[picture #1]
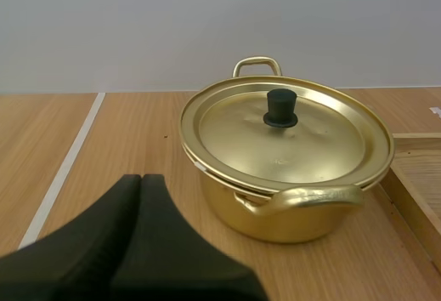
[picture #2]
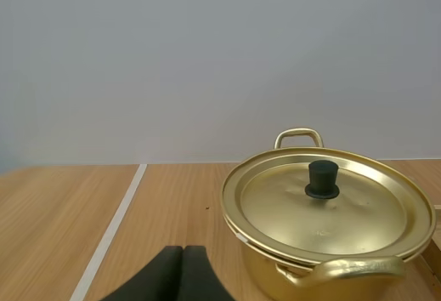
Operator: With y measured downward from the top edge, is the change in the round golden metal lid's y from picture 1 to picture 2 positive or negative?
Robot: positive
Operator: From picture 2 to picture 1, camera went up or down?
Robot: down
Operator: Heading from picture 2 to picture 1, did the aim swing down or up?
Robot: down
